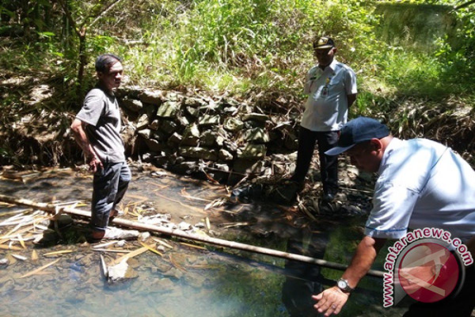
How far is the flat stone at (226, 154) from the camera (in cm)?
632.0
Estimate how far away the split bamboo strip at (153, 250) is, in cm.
388.9
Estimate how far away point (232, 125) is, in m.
6.46
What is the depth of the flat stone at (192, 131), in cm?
646.1
